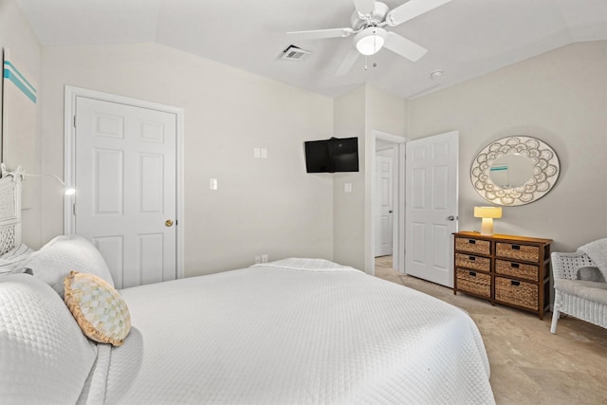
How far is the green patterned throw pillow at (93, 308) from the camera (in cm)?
101.0
